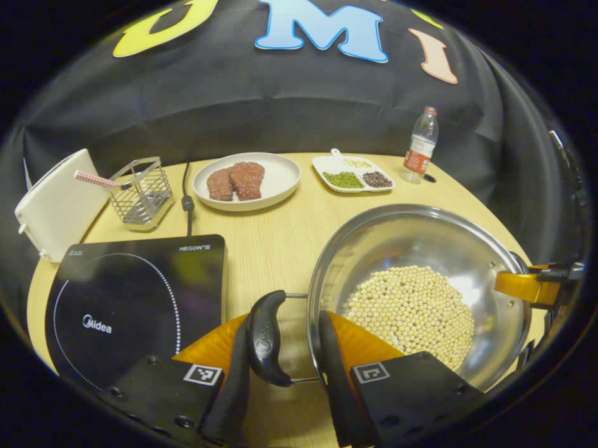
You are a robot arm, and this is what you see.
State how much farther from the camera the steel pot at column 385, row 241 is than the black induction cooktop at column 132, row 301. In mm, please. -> 89 mm
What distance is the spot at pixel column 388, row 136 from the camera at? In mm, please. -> 546 mm
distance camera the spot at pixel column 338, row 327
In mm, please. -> 109 mm
